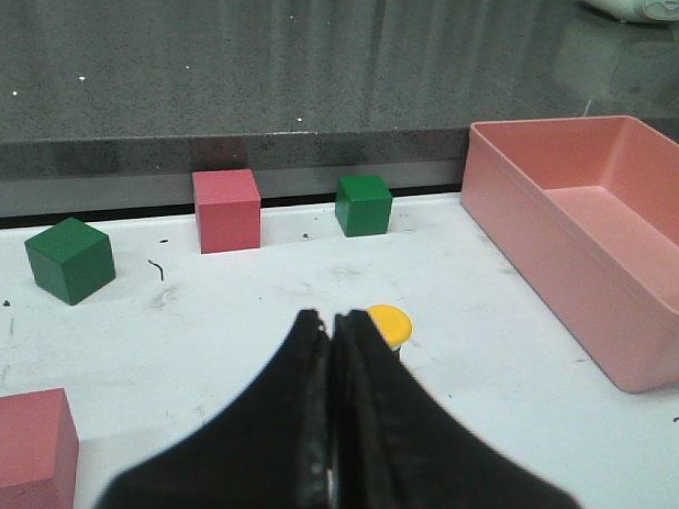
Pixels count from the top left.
Q1. Give the depth of the spot at (x=34, y=220) relative to the camera. Give it in inches.
A1. 21.5 inches

Q2. Give the depth of the spot at (x=600, y=153) relative to the camera. Give it in inches.
A2. 27.5 inches

Q3. Give the depth of the spot at (x=452, y=190) relative to the camera. Give it in inches.
A3. 26.7 inches

Q4. Give the depth of the spot at (x=233, y=191) relative to the camera. Give it in inches.
A4. 20.6 inches

Q5. Give the depth of the spot at (x=74, y=292) relative to the camera. Give it in inches.
A5. 18.2 inches

Q6. Give the depth of the spot at (x=468, y=314) relative to the camera. Give it in inches.
A6. 19.9 inches

